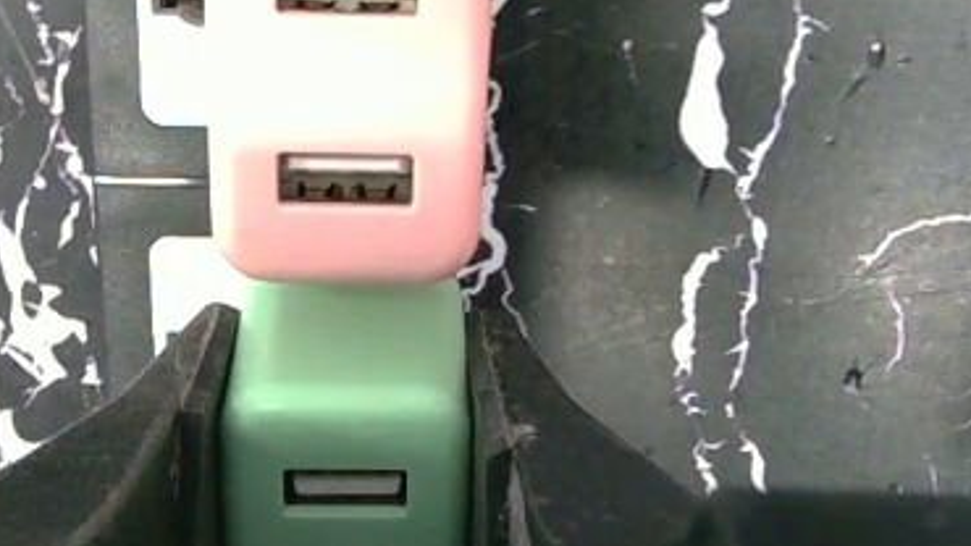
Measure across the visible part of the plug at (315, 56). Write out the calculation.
Actual span: about 2.5 cm
Edges: (208, 56), (486, 56)
Span in the image = 486 - 208 = 278 px
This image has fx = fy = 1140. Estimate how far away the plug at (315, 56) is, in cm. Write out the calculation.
Depth = focal length * actual span / span in the image = 1140 * 2.5 / 278 = 10.3 cm
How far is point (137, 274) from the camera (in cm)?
15.6
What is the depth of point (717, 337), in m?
0.225
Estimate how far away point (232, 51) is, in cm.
10.0
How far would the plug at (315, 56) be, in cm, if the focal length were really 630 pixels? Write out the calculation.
Depth = focal length * actual span / span in the image = 630 * 2.5 / 278 = 5.7 cm
